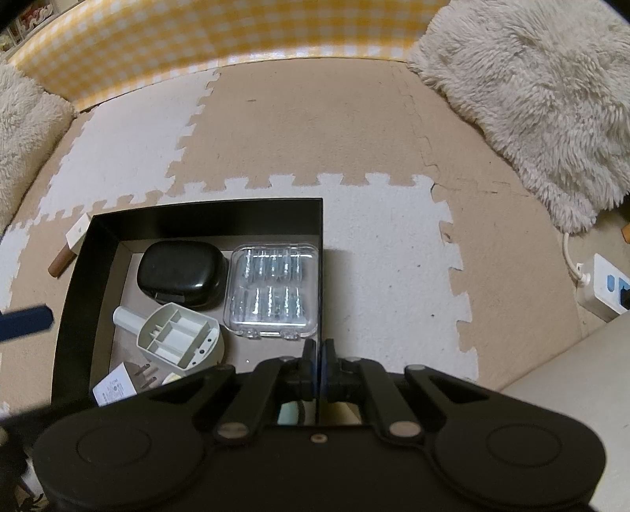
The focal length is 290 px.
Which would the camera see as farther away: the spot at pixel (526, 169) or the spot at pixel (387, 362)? spot at pixel (526, 169)
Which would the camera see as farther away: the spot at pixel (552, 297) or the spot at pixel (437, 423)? spot at pixel (552, 297)
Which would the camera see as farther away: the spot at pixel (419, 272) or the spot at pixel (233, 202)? spot at pixel (419, 272)
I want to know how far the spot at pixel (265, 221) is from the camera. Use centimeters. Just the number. 20.9
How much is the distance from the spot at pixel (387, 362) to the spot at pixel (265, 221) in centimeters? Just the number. 13.8
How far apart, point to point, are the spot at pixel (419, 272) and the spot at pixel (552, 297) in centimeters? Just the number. 14.7
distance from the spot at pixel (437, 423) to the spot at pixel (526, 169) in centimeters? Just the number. 32.5
